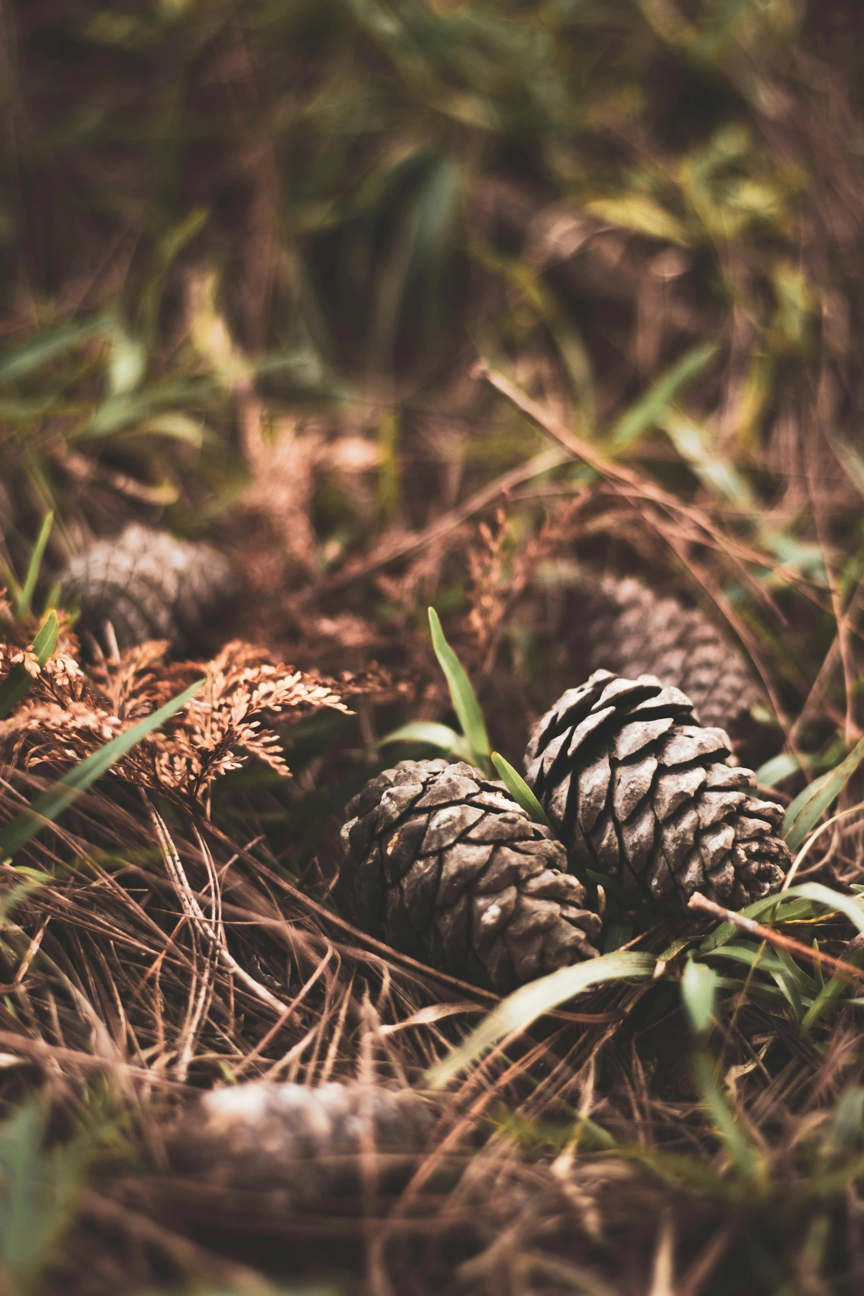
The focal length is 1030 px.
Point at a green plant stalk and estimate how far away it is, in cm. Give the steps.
Position in the image: (461, 696)
Edge pixels: (430, 608), (490, 774)
Span in the image = sqrt((490 - 430)^2 + (774 - 608)^2) = 177 px
Actual span ≈ 4.1 cm
Depth = focal length * actual span / span in the image = 1030 * 4.1 / 177 = 23.9 cm
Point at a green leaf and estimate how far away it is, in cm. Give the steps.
Position in the image: (538, 1005)
Edge pixels: (427, 1075), (654, 956)
Span in the image = sqrt((654 - 427)^2 + (1075 - 956)^2) = 256 px
Actual span ≈ 4.8 cm
Depth = focal length * actual span / span in the image = 1030 * 4.8 / 256 = 19.3 cm
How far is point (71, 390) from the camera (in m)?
0.33
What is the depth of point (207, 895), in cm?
22.3
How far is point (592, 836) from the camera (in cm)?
22.1
